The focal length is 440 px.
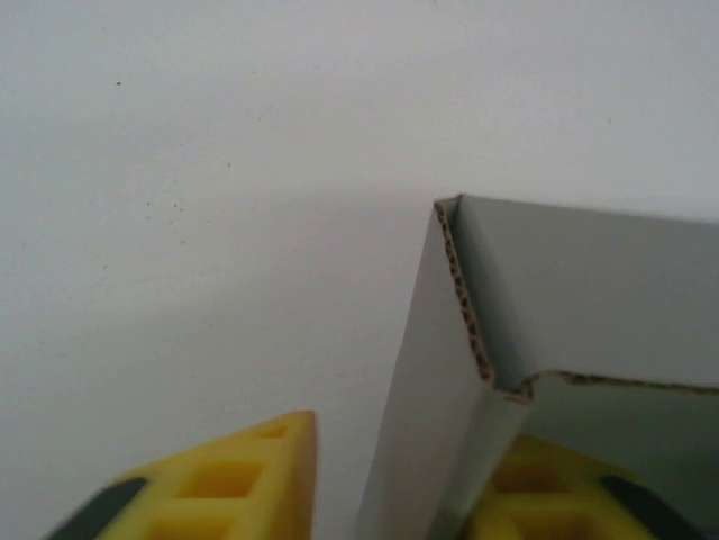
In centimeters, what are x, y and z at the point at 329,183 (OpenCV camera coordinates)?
(-1.1, -3.5, 17.8)

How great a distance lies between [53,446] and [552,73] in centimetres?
26.0

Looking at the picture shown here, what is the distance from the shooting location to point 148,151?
0.575 ft

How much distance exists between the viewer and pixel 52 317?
0.143m

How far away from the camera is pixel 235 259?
0.159 m

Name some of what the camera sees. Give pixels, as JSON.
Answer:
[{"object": "box", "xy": [449, 371]}]

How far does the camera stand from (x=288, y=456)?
0.233 ft

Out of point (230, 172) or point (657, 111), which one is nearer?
point (230, 172)

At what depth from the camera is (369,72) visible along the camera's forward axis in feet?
0.683

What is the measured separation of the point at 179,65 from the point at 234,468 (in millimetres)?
187

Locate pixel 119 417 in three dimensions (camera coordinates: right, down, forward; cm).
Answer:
(-7.2, 4.5, 13.3)

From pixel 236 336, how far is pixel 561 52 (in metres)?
0.219

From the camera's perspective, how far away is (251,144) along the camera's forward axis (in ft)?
0.597

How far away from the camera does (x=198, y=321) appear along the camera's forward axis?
0.486 feet

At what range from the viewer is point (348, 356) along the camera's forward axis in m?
0.149

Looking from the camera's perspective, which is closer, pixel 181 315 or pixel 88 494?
pixel 88 494

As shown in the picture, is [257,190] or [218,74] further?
[218,74]

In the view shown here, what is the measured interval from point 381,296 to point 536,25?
18.6cm
